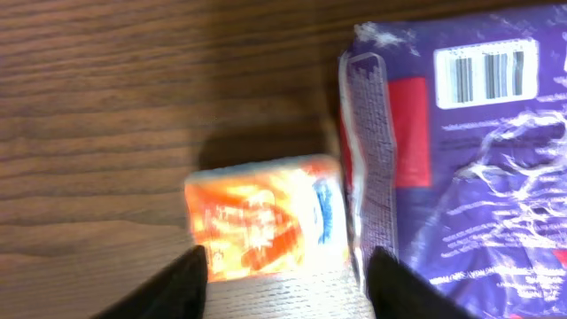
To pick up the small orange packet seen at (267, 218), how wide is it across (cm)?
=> approximately 7.1 centimeters
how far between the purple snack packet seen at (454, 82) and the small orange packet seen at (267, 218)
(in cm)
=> approximately 8.8 centimeters
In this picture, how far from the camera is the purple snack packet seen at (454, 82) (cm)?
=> approximately 9.1 centimeters
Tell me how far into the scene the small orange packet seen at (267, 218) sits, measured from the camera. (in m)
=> approximately 0.129 meters
